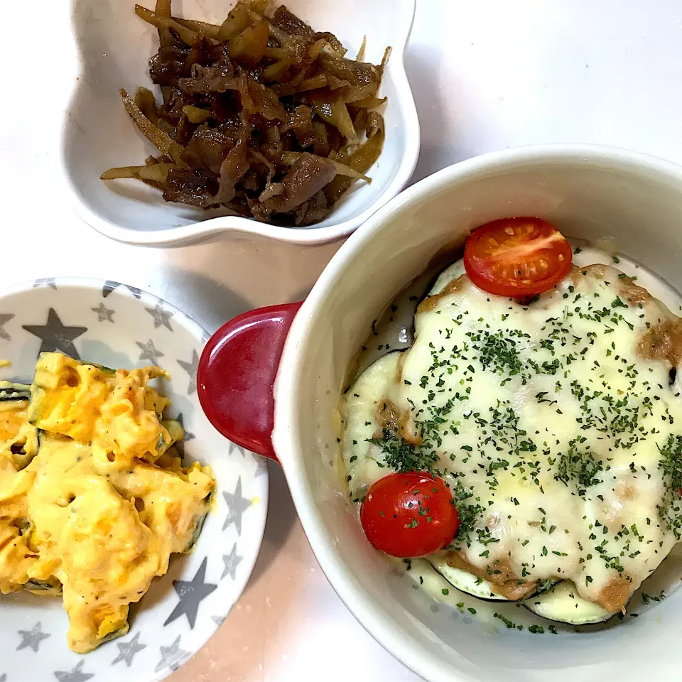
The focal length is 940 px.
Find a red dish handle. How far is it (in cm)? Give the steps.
Position in the image: (245, 375)
Edges: (234, 442), (258, 308)
Size in pixels = sqrt((258 - 234)^2 + (442 - 308)^2) = 136 px
True size: about 3.6 cm
Depth = focal length * true size / size in pixels = 940 * 3.6 / 136 = 24.9 cm
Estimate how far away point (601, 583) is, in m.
0.258
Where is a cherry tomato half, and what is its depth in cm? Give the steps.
Position in the image: (516, 256)
Edges: (464, 258), (572, 255)
Size in pixels = sqrt((572 - 464)^2 + (258 - 255)^2) = 108 px
True size: about 3.0 cm
Depth = focal length * true size / size in pixels = 940 * 3.0 / 108 = 26.1 cm
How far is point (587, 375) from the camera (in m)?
0.259
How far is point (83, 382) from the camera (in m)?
0.295
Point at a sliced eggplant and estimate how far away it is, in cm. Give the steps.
Position in the image: (567, 606)
Edges: (522, 602), (619, 612)
Size in pixels = sqrt((619 - 522)^2 + (612 - 602)^2) = 98 px
True size: about 2.7 cm
Depth = focal length * true size / size in pixels = 940 * 2.7 / 98 = 25.9 cm
